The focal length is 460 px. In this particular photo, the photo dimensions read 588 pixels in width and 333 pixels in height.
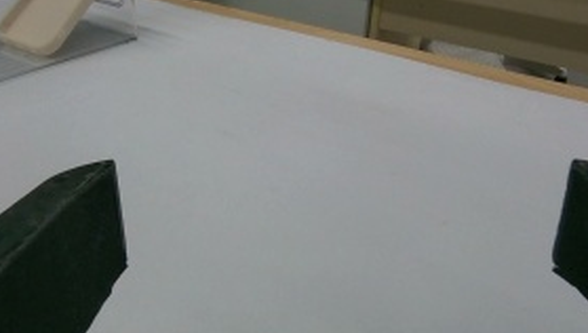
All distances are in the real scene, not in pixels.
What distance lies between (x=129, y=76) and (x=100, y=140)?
0.344 ft

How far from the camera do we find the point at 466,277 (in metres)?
0.21

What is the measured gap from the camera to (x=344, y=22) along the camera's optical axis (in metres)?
1.57

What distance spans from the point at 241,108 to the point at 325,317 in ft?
0.63

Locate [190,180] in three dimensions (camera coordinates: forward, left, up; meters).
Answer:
(0.264, 0.059, -0.008)

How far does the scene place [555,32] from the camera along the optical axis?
4.182ft

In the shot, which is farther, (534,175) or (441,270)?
(534,175)

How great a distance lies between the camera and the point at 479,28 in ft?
4.52

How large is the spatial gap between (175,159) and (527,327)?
0.671 feet

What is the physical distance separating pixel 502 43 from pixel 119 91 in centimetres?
130.7

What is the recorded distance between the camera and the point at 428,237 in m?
0.23

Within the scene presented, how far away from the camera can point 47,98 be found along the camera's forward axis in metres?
0.34

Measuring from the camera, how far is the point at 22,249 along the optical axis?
0.06 meters

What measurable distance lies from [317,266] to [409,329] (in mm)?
49

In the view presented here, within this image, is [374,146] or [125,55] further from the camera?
[125,55]

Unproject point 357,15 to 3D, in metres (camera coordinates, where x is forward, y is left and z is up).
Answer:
(1.530, -0.215, 0.511)

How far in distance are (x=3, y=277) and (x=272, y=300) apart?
0.480 ft

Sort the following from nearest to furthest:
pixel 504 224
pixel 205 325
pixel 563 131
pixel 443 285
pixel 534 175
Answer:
pixel 205 325 → pixel 443 285 → pixel 504 224 → pixel 534 175 → pixel 563 131

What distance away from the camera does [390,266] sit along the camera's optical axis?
0.21 m

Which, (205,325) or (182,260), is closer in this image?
(205,325)

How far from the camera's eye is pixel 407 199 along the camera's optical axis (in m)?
0.26

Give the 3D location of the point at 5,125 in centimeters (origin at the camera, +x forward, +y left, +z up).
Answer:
(30.8, 19.4, 2.8)

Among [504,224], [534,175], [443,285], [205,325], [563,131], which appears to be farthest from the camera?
[563,131]
